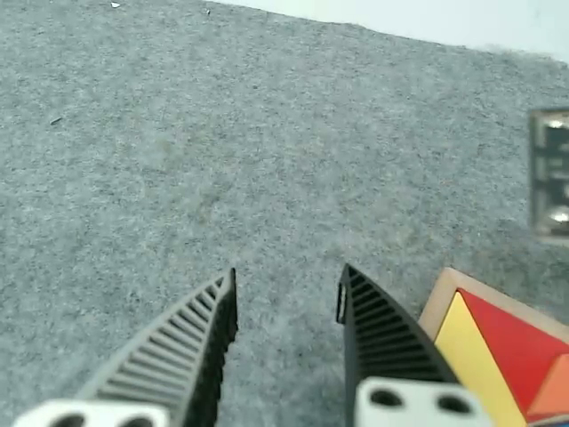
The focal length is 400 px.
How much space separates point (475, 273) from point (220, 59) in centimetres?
23.7

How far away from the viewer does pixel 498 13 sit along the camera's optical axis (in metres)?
0.334

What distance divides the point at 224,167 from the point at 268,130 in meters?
0.042

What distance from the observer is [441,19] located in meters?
0.336

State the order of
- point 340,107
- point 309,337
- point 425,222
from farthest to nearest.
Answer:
1. point 340,107
2. point 425,222
3. point 309,337

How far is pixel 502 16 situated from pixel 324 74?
0.165 metres

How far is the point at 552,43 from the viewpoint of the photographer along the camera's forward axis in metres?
0.313

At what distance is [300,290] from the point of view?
0.692ft

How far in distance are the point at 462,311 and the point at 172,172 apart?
18.4cm

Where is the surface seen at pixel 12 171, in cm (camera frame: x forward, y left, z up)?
(25.8, 17.4, 2.9)

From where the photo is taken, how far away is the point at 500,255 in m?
0.219

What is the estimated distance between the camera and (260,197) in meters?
0.244

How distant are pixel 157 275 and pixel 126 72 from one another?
17.6 cm

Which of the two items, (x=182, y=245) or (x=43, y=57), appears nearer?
(x=182, y=245)

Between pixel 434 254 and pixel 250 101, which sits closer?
pixel 434 254

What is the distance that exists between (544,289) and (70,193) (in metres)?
0.274

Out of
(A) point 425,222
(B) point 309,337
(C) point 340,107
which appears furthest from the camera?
(C) point 340,107

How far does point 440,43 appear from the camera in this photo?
318mm

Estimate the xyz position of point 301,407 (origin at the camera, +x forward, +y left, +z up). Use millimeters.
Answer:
(182, -8, -86)

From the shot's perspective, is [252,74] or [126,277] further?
[252,74]

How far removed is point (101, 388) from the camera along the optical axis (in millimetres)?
79

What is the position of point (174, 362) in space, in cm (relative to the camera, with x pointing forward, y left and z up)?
(8.7, 2.3, -3.1)

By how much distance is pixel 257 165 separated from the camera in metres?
0.257
